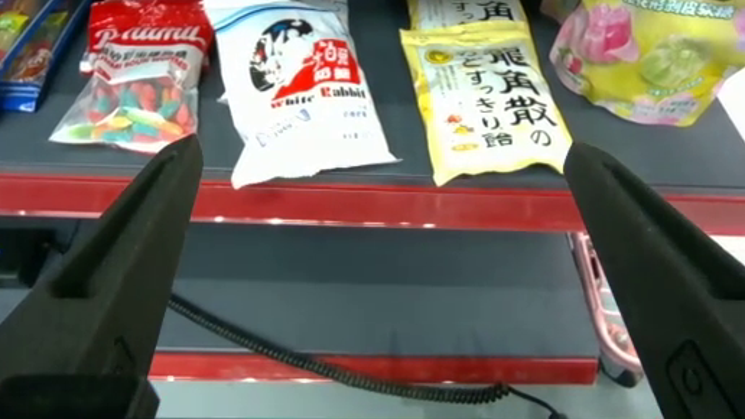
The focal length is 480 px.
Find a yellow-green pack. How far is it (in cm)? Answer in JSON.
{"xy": [488, 110], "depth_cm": 35.8}
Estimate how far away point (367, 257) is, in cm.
63.3
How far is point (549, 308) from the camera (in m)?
0.59
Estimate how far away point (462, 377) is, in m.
0.56
